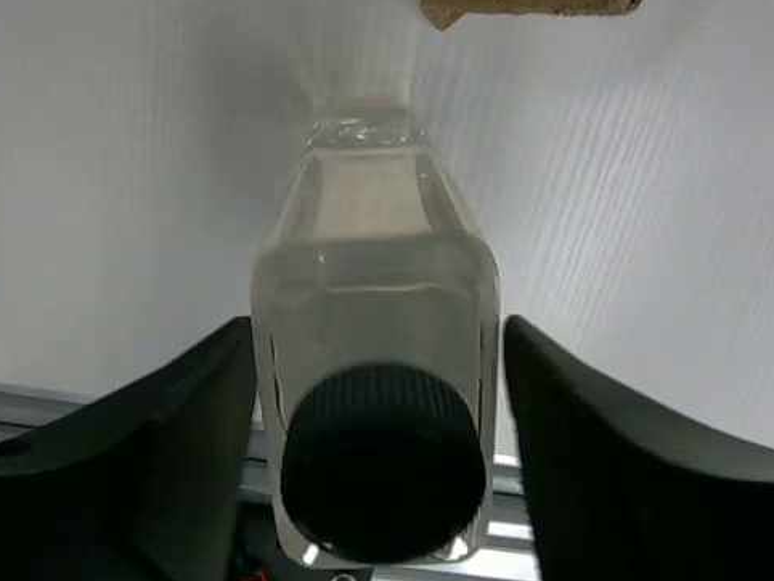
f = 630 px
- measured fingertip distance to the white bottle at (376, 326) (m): 0.031
